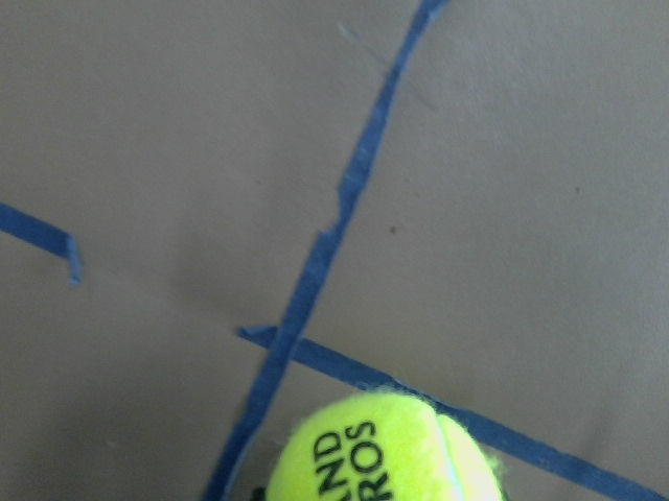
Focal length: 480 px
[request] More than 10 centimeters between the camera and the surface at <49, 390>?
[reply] yes
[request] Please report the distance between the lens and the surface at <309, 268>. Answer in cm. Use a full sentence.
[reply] The surface at <309, 268> sits 18.9 centimeters from the camera.
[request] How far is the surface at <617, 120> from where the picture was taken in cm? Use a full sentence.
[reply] The z-distance from the camera to the surface at <617, 120> is 19.0 centimeters.
